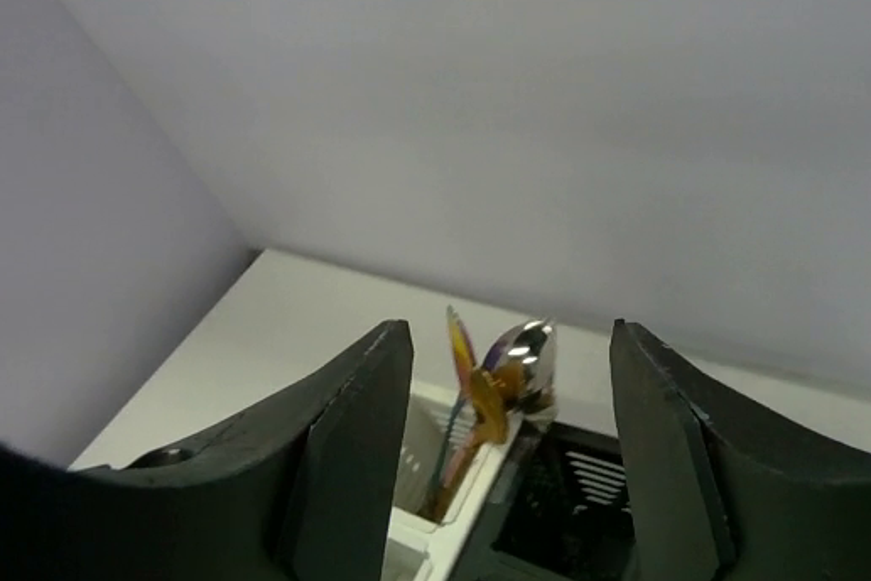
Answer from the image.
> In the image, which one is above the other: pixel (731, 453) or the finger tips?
the finger tips
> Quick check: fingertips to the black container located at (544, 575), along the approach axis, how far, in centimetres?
approximately 1.6 cm
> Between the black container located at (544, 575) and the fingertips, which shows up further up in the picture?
the fingertips
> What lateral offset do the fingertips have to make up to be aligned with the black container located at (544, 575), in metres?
right: 0.020 m
